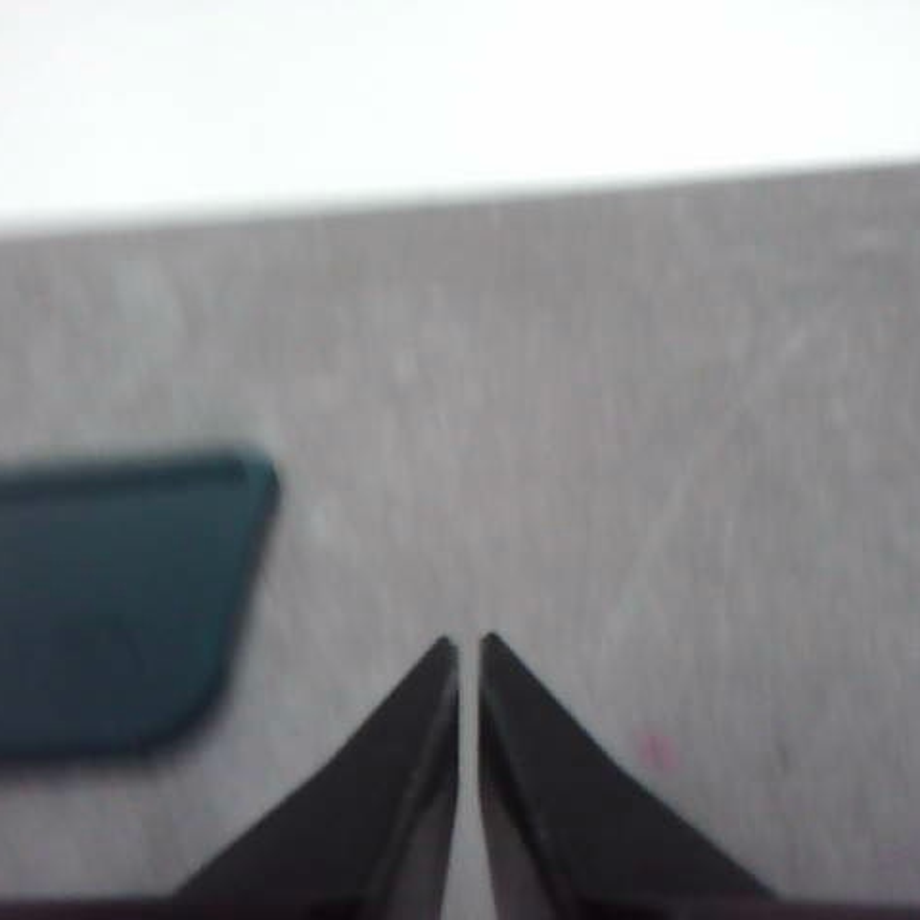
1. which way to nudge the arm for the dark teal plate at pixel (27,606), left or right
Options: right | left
left
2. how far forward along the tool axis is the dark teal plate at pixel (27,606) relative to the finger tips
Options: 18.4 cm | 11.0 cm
18.4 cm
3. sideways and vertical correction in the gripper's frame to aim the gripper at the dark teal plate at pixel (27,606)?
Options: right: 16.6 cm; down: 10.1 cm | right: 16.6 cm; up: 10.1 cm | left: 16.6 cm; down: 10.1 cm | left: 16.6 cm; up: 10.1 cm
left: 16.6 cm; down: 10.1 cm
